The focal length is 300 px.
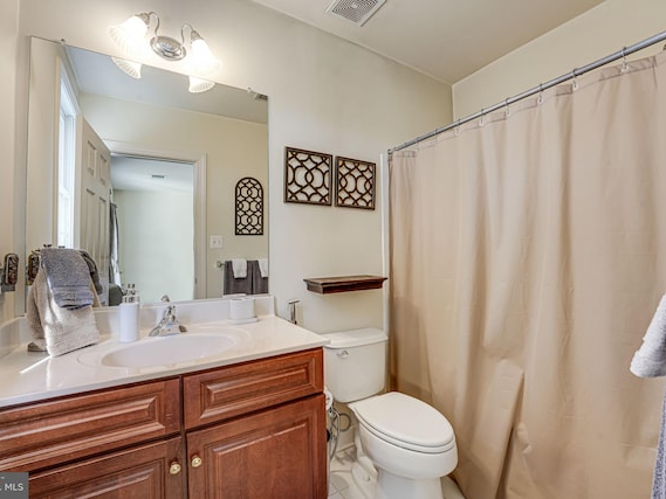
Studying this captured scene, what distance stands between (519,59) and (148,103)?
215cm

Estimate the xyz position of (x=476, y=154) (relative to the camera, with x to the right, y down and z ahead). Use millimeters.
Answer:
(709, -469, 1538)

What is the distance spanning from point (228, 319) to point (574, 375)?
1.46 meters

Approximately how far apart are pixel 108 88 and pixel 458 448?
233cm

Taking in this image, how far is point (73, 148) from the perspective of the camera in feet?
3.87

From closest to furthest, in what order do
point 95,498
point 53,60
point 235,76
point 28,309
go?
point 95,498, point 28,309, point 53,60, point 235,76

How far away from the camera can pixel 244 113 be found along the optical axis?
59.7 inches

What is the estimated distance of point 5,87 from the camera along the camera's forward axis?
0.98m

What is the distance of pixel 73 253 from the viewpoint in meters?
1.04

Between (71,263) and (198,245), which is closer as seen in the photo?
(71,263)

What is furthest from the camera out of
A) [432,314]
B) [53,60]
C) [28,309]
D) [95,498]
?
[432,314]

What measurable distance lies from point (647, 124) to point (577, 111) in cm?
22

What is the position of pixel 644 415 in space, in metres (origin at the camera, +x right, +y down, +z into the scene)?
(1.06, 0.57, 1.08)

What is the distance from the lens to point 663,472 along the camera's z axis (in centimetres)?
46

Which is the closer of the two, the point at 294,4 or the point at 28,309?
the point at 28,309

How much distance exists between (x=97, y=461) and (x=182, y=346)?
1.48 ft

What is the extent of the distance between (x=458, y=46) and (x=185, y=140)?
5.69ft

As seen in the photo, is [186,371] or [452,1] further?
[452,1]

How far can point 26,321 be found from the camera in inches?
40.7

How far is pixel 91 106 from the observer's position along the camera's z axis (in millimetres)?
1201

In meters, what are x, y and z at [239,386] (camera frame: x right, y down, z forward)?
(-0.30, 0.44, 0.96)

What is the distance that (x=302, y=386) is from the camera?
109 centimetres

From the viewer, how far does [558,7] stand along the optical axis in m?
1.63
